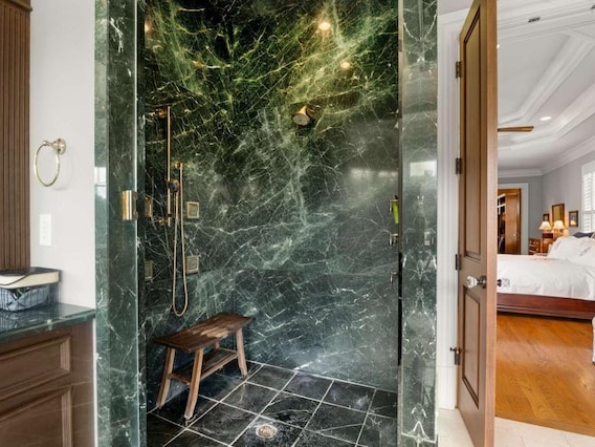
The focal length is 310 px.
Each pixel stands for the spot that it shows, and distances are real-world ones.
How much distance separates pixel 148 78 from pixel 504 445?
3087mm

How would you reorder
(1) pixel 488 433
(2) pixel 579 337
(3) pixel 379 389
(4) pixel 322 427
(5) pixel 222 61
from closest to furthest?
(1) pixel 488 433 → (4) pixel 322 427 → (3) pixel 379 389 → (5) pixel 222 61 → (2) pixel 579 337

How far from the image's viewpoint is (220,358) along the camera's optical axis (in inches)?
94.0

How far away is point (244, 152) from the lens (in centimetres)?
276

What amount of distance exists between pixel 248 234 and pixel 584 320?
417cm

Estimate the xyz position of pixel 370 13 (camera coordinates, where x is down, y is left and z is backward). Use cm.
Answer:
(-158, -54, -236)

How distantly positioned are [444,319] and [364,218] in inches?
34.6

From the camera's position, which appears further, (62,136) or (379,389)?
(379,389)

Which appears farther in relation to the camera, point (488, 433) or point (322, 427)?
point (322, 427)

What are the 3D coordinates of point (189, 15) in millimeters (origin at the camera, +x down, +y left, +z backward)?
(-1622, 848, -2420)

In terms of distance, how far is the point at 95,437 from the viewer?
3.96ft

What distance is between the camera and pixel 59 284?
1.29 m

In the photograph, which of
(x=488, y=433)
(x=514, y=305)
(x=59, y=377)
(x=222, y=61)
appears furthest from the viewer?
(x=514, y=305)

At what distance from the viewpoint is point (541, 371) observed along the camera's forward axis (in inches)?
104

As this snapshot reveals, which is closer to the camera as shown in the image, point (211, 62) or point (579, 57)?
point (211, 62)

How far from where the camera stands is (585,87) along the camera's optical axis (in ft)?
12.8

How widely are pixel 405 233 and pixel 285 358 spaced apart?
1824 mm

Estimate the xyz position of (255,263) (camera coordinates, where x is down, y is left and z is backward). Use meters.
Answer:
(0.36, 0.38, -2.76)

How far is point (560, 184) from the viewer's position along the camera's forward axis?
7.02 metres

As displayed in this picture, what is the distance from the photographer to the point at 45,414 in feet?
3.52

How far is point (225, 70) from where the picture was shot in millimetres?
2769

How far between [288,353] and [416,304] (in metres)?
1.65

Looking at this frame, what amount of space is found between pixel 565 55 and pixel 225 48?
11.2 ft
